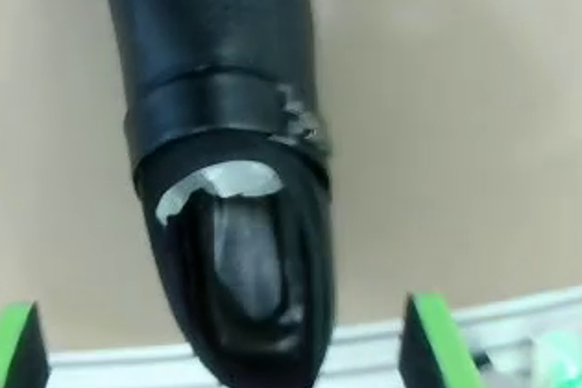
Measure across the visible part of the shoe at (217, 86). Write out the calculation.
Physical span ≈ 7.4 cm
Edge pixels: (127, 102), (313, 70)
Span in pixels = √((313 - 127)² + (102 - 70)²) = 189 px
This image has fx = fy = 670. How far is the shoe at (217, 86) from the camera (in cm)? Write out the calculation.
Distance = focal length × physical span / span in pixels = 670 × 7.4 / 189 = 26.2 cm
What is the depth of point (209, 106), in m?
0.230
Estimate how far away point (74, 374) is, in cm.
51.4
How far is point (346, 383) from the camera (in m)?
0.504
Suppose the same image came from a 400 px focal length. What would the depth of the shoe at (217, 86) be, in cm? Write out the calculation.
Distance = focal length × physical span / span in pixels = 400 × 7.4 / 189 = 15.7 cm
